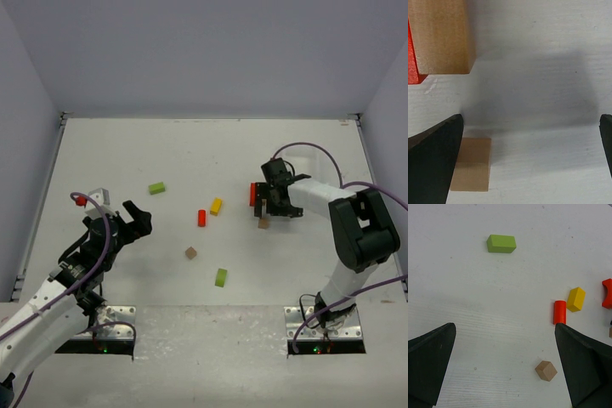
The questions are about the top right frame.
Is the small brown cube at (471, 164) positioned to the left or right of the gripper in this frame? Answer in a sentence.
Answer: In this image, the small brown cube at (471, 164) sits on the gripper's left.
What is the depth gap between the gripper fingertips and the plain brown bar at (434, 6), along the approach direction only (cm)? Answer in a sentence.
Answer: Along the tool axis, the plain brown bar at (434, 6) sits beyond the tool tip by 0.8 cm.
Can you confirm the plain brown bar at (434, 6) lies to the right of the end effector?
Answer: No.
